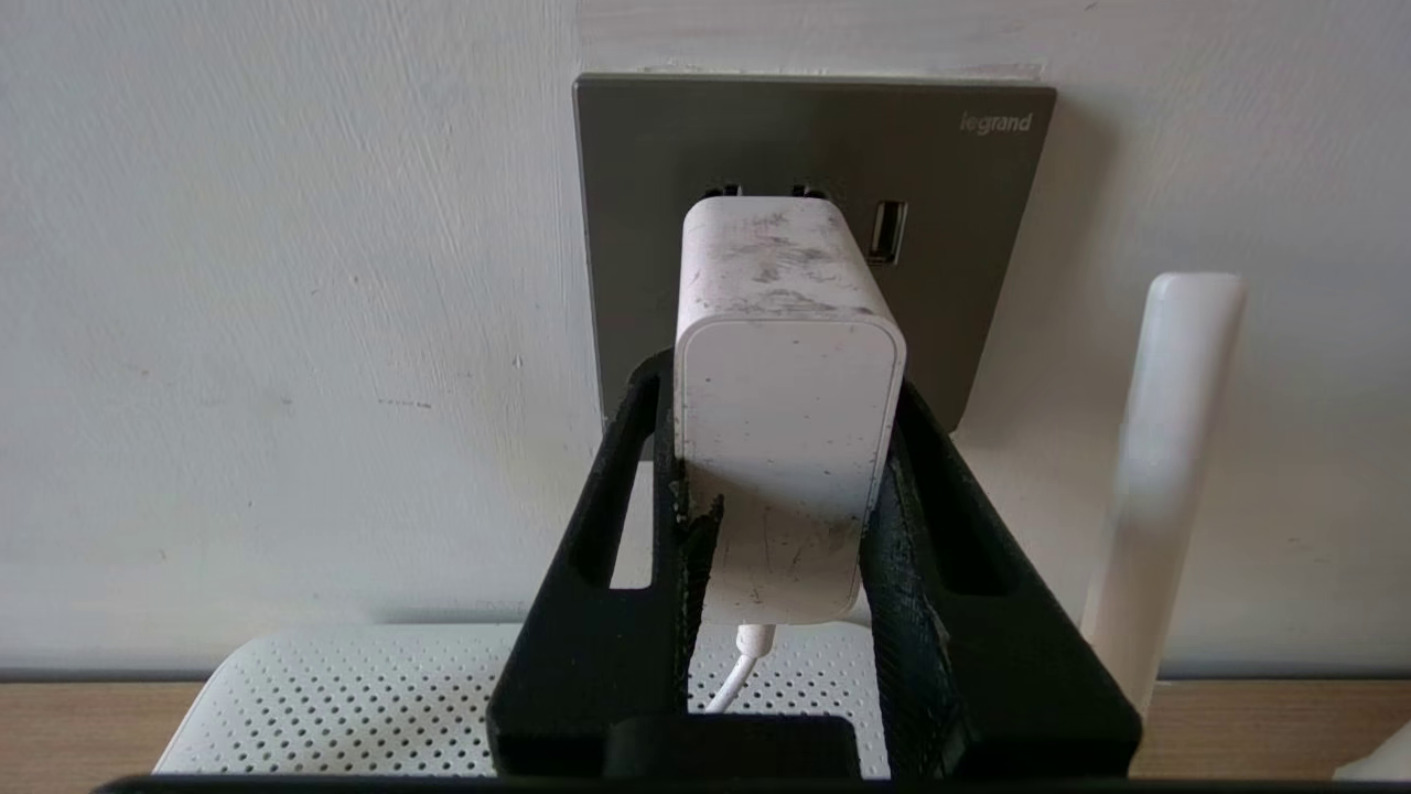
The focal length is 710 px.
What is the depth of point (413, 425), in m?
0.18
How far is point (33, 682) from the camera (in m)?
0.23
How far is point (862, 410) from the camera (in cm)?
9.6
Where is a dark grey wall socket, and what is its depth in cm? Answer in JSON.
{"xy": [913, 152], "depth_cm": 13.3}
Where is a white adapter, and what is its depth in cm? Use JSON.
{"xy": [790, 345], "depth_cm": 9.0}
